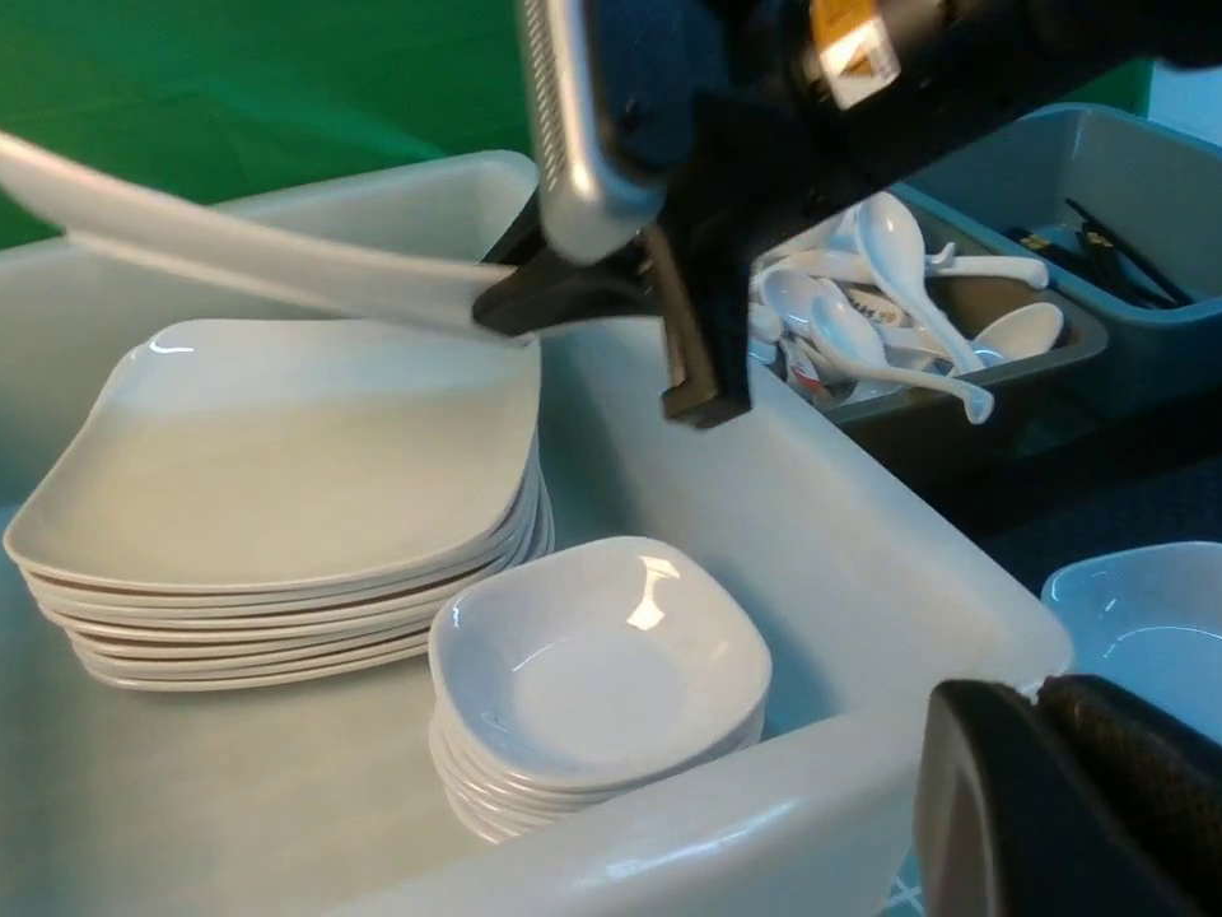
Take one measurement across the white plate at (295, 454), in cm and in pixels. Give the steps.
Real size ≈ 24.4 cm
Opposite edges: (62, 454), (525, 458)
Size in pixels = √((525 - 62)² + (458 - 454)²) = 463 px
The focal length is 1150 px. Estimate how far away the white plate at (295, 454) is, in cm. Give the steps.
Distance = focal length × real size / size in pixels = 1150 × 24.4 / 463 = 60.6 cm
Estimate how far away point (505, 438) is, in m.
0.581
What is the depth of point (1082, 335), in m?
0.630
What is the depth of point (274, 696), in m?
0.566
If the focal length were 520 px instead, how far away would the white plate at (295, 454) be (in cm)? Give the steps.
Distance = focal length × real size / size in pixels = 520 × 24.4 / 463 = 27.4 cm
